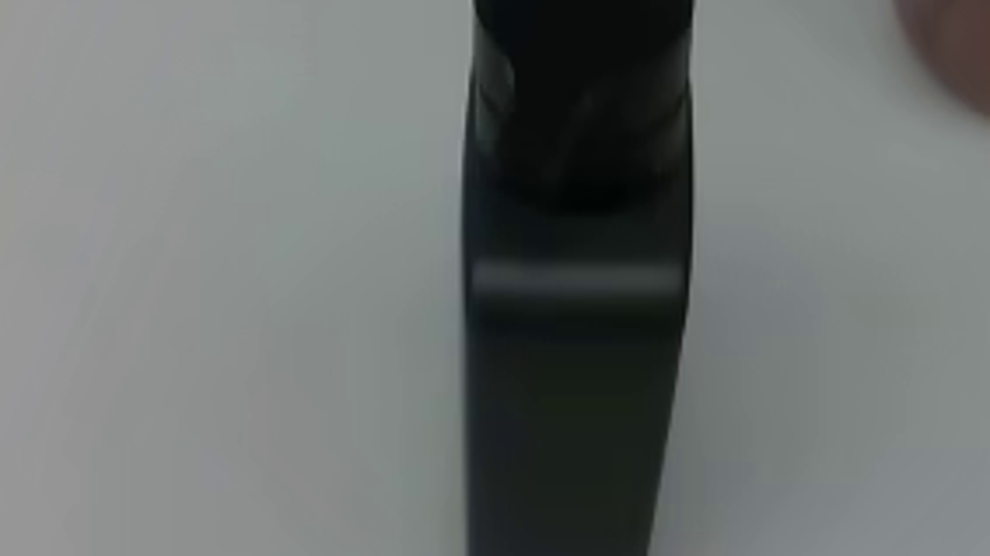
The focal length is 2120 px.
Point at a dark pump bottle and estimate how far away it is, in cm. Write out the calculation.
Pixel: (582, 99)
Endpoints: (463, 251), (690, 251)
Size in pixels = 690 − 463 = 227 px
Physical size ≈ 3.2 cm
Distance from the camera = focal length × physical size ÷ size in pixels = 2120 × 3.2 ÷ 227 = 29.9 cm
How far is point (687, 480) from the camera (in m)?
0.413
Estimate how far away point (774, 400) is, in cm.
42.6
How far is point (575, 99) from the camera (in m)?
0.277
